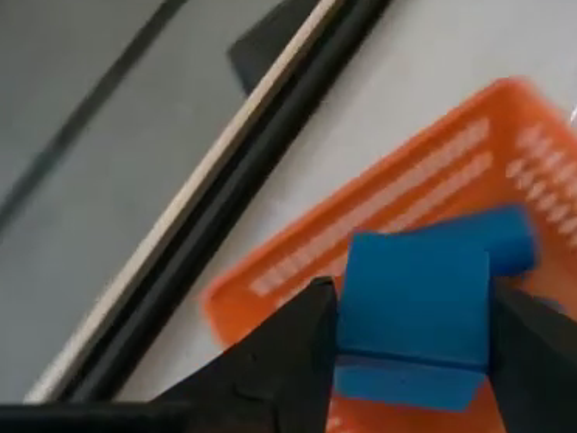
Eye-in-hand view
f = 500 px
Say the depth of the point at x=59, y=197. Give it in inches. 57.0 inches
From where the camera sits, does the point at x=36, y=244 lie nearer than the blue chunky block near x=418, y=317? nope
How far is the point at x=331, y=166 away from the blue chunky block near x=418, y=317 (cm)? 17.7 centimeters
